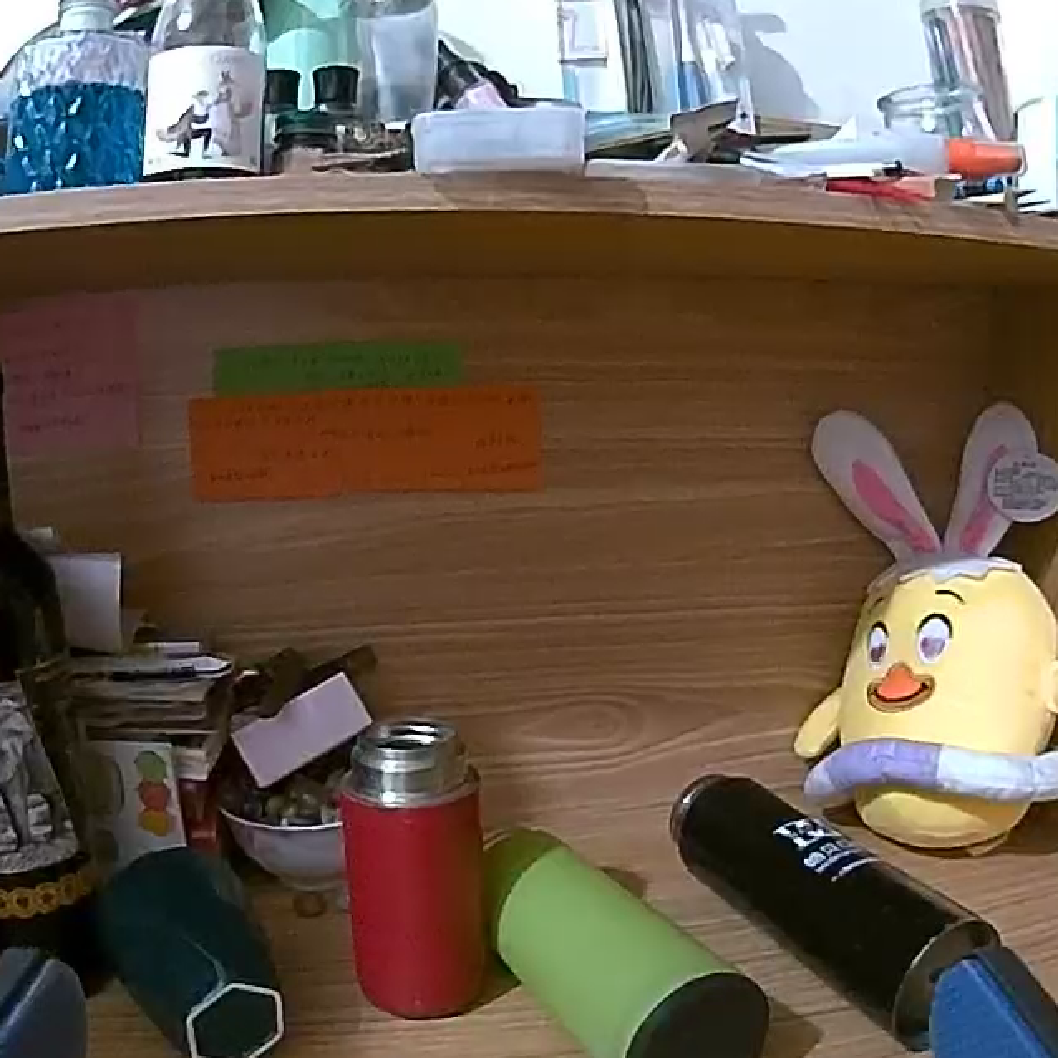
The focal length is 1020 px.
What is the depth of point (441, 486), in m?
0.602
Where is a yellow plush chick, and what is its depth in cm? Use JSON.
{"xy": [957, 677], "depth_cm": 53.9}
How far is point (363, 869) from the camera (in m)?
0.425
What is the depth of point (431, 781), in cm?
41.7
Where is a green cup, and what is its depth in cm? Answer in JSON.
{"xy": [654, 1005], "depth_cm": 34.8}
